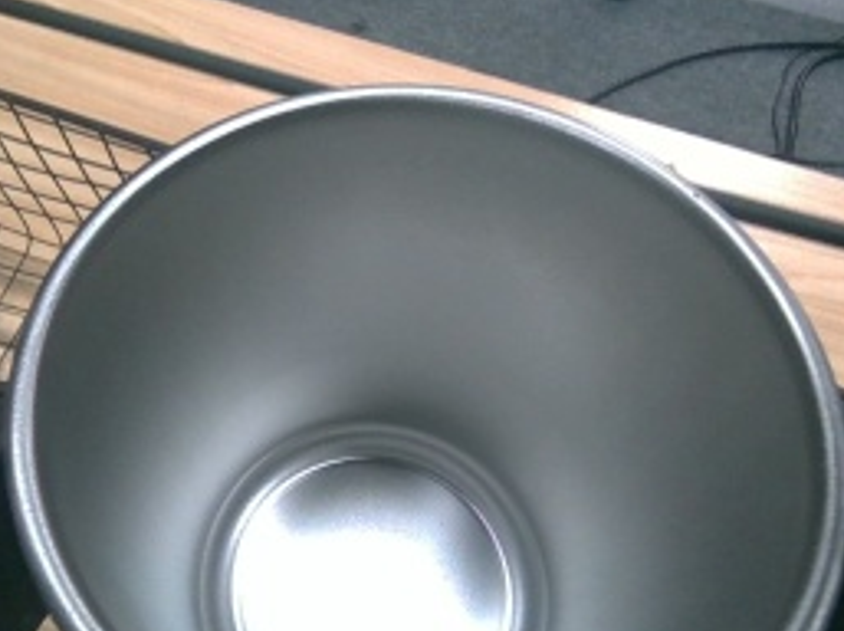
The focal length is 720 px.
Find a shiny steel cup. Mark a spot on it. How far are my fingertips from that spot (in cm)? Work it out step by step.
Where the fingertips would meet: pixel (396, 399), depth ≈ 11.2 cm
Shiny steel cup: pixel (431, 488), depth ≈ 12.1 cm
Ahead = object depth - fingertip depth = 12.1 - 11.2 = 0.9 cm
Right of the fingertips ≈ 0.7 cm
Down from the fingertips ≈ 1.6 cm
Distance = sqrt(ahead^2 + right^2 + down^2) = sqrt(0.9^2 + 0.7^2 + 1.6^2) = 2.0 cm
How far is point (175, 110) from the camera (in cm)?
28.3
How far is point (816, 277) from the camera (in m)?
0.248
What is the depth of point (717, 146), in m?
0.276
